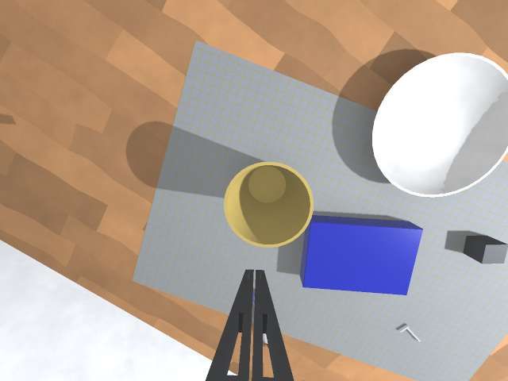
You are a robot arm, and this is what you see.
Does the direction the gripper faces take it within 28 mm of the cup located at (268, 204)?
No.
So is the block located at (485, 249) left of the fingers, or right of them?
Right.
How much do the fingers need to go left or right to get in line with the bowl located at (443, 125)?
Right 232 mm.
